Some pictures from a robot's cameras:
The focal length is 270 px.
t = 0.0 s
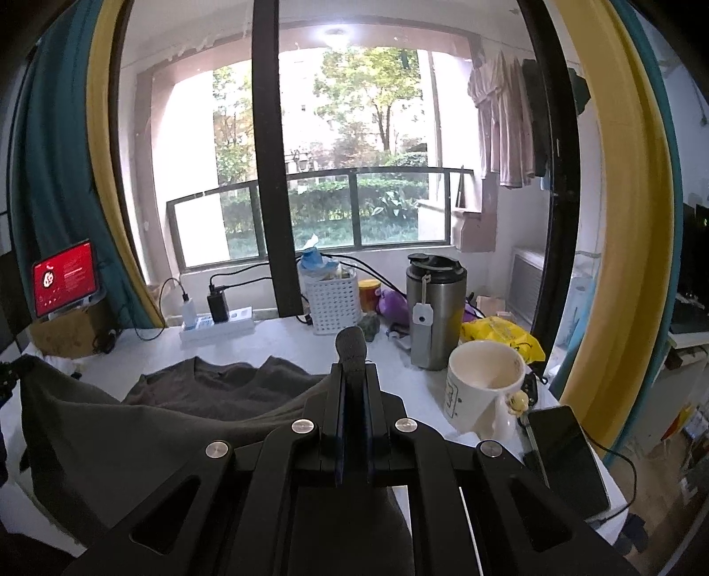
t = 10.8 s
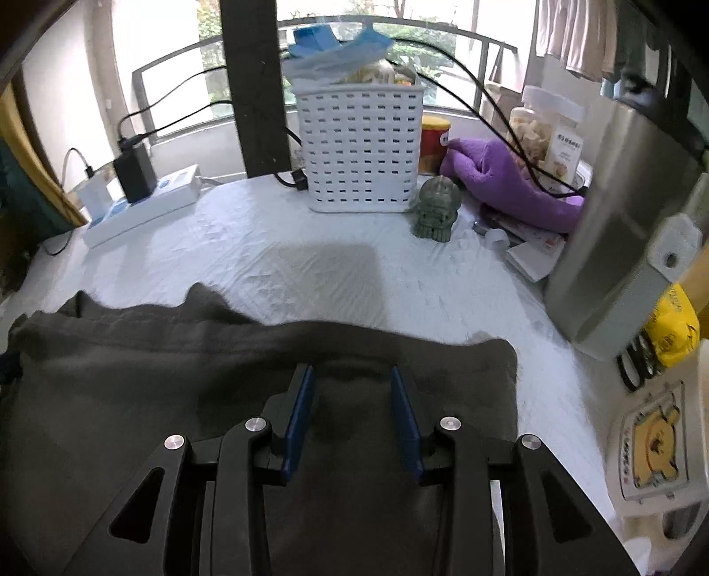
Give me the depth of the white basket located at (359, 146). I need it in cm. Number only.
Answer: 18.3
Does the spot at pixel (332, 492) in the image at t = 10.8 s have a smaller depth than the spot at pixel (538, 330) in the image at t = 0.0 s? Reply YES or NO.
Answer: YES
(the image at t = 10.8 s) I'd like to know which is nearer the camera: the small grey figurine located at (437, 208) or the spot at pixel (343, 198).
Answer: small grey figurine located at (437, 208)
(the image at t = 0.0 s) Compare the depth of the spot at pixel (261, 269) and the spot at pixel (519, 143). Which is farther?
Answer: spot at pixel (261, 269)
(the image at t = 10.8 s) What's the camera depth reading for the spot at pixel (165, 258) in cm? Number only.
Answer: 21.5
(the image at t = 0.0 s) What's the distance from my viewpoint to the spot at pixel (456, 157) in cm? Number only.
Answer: 191.2
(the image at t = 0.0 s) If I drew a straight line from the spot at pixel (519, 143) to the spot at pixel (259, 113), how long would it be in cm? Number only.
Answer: 116.5
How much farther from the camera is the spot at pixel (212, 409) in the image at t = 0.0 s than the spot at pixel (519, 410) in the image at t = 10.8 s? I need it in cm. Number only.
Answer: 23.5
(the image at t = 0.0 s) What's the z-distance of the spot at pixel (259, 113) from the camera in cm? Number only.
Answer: 47.8
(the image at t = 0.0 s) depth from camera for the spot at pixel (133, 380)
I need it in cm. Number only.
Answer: 41.8
